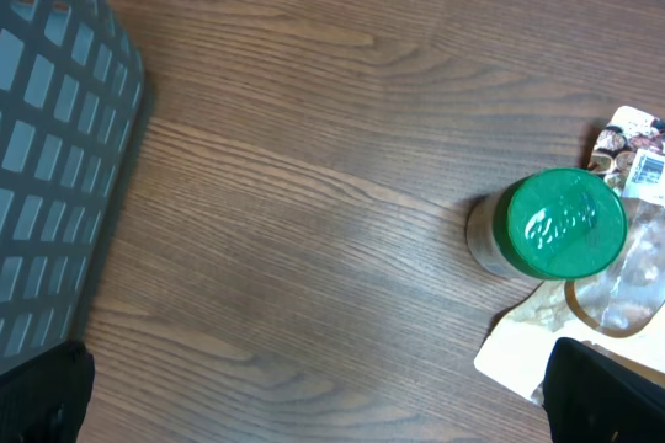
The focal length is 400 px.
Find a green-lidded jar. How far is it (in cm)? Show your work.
Position in the image: (546, 229)
Edge pixels: (546, 171), (546, 278)
Apparent size = 278 - 171 = 107 px
Physical size ~ 6.2 cm
Depth = focal length * physical size / apparent size = 400 * 6.2 / 107 = 23.2 cm
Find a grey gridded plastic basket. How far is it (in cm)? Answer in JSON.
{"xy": [26, 68], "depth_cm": 19.6}
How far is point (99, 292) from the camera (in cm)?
34.1
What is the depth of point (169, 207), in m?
0.343
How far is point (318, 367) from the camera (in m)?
0.314
